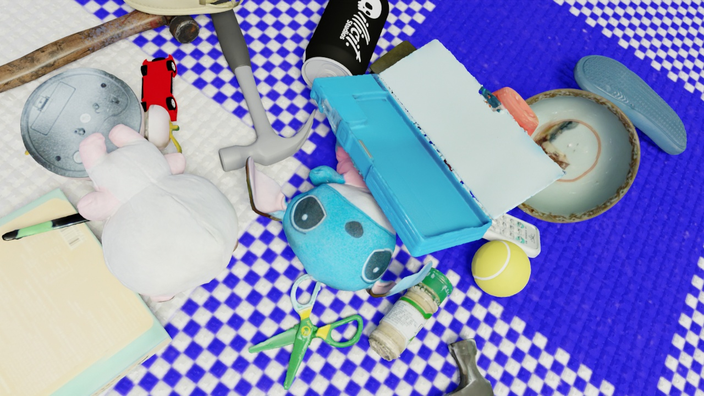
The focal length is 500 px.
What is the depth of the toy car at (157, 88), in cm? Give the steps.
Edge pixels: (170, 55), (171, 121)
True size ≈ 7.8 cm
Size in pixels = √((171 - 170)² + (121 - 55)²) = 66 px
Distance from the camera = focal length × true size / size in pixels = 500 × 7.8 / 66 = 59.1 cm
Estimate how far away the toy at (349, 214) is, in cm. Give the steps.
Edge pixels: (246, 161), (429, 271)
True size ≈ 23.6 cm
Size in pixels = √((429 - 246)² + (271 - 161)²) = 214 px
Distance from the camera = focal length × true size / size in pixels = 500 × 23.6 / 214 = 55.1 cm
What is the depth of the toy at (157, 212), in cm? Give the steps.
Edge pixels: (82, 140), (217, 276)
True size ≈ 18.7 cm
Size in pixels = √((217 - 82)² + (276 - 140)²) = 192 px
Distance from the camera = focal length × true size / size in pixels = 500 × 18.7 / 192 = 48.7 cm
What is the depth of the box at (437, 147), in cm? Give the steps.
Edge pixels: (364, 74), (473, 241)
True size ≈ 21.6 cm
Size in pixels = √((473 - 364)² + (241 - 74)²) = 199 px
Distance from the camera = focal length × true size / size in pixels = 500 × 21.6 / 199 = 54.3 cm
